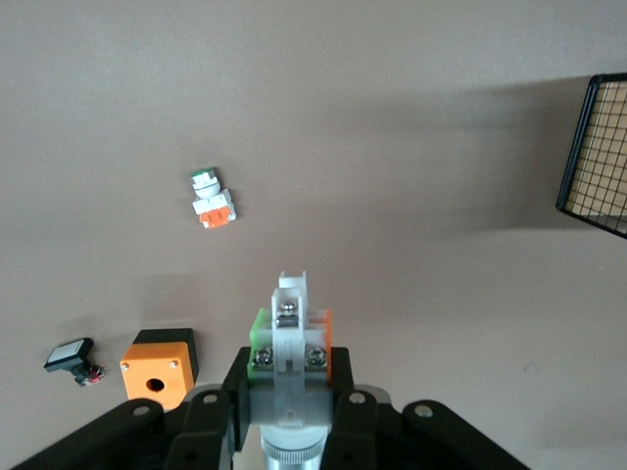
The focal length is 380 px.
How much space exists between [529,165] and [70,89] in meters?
0.523

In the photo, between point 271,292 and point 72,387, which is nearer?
point 271,292

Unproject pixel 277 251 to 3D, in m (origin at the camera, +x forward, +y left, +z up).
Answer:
(0.473, 0.048, -0.015)

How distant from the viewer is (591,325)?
0.546 m

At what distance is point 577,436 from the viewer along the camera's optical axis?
62.6cm

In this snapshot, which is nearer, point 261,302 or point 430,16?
point 430,16

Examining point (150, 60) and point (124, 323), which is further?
point (124, 323)

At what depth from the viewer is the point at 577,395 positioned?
23.36 inches

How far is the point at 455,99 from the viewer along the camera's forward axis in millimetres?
422

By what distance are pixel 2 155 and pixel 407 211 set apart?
1.513 feet

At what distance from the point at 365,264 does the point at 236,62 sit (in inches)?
10.98

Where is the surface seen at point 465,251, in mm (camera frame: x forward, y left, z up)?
(490, -193, -16)

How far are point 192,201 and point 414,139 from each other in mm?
267

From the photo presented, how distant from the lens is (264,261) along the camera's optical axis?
1.565ft

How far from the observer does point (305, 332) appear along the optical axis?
0.140m

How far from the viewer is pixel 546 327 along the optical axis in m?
0.542

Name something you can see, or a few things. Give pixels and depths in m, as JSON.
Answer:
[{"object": "red button", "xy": [291, 332], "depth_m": 0.135}]

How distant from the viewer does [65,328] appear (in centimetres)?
49.3
